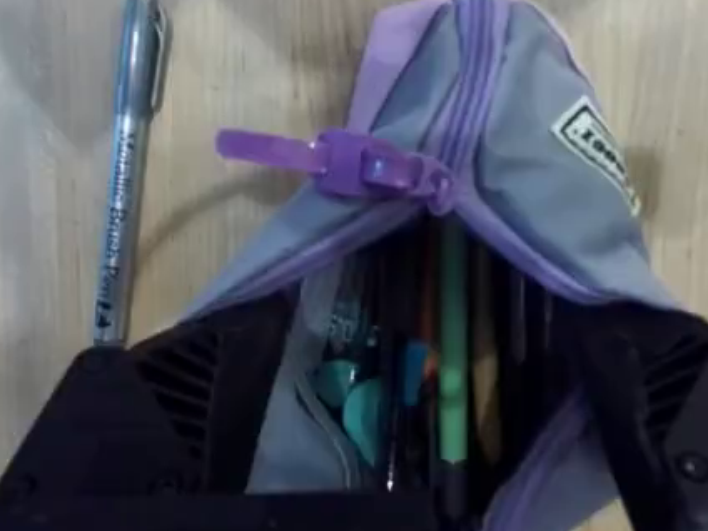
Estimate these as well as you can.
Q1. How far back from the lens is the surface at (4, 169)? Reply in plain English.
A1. 25.9 centimeters, roughly.

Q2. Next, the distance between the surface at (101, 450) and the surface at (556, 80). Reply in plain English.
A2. roughly 15.8 centimeters

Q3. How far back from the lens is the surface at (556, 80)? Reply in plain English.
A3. Its depth is about 18.1 centimeters.

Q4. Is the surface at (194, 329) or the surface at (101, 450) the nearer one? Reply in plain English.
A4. The surface at (101, 450) is in front.

